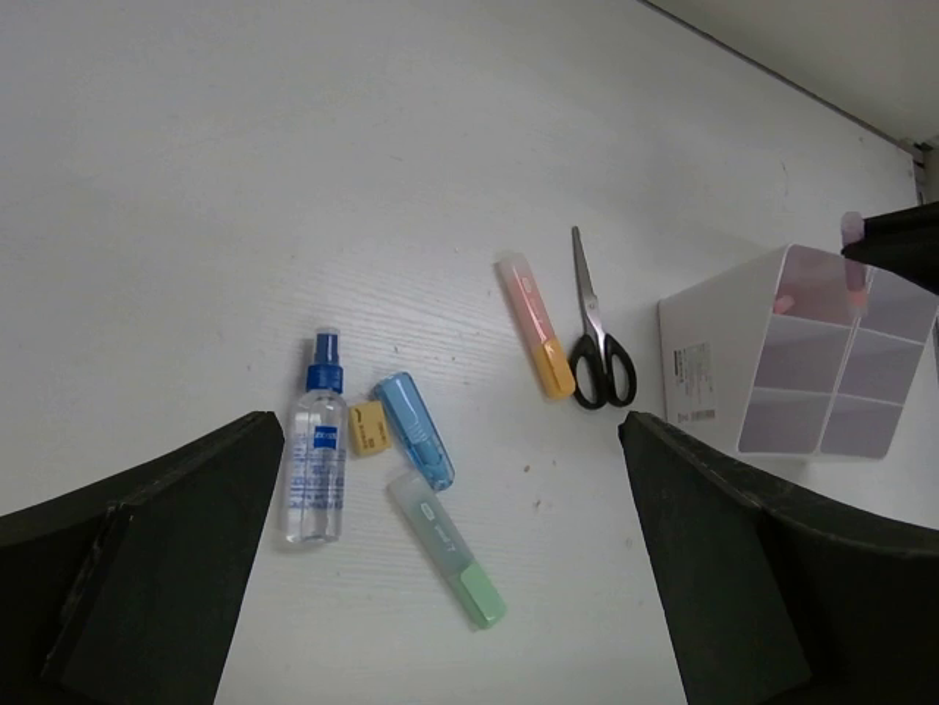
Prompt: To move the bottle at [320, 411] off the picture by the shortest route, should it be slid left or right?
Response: Left.

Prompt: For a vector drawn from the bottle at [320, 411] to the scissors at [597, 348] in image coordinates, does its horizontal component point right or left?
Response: Right.

